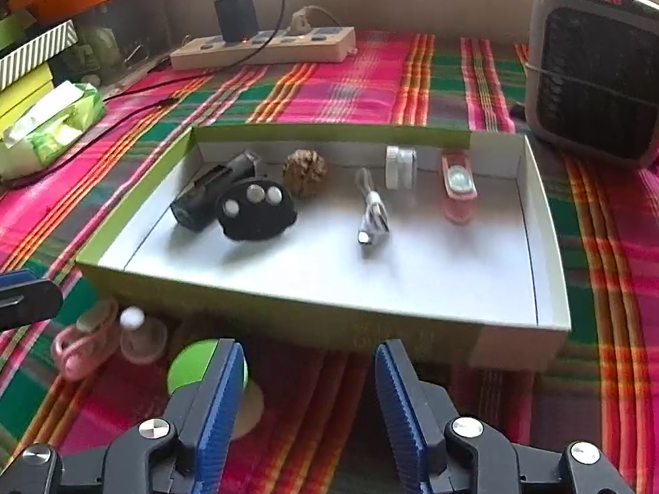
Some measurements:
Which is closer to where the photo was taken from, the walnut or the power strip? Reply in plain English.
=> The walnut, it seems.
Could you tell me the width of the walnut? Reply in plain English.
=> It's about 27 mm across.
